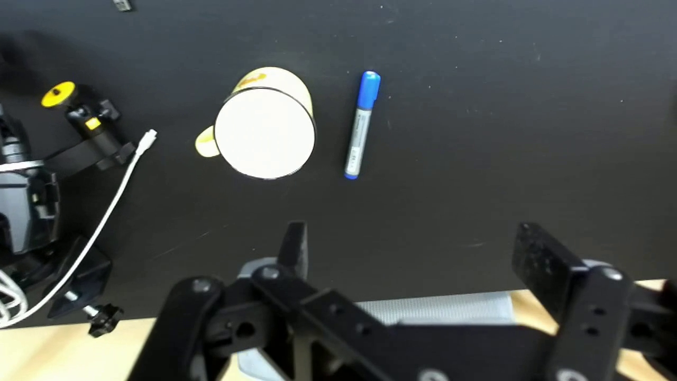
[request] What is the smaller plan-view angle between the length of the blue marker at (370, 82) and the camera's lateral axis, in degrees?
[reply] 80°
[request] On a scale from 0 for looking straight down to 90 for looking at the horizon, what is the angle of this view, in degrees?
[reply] 34°
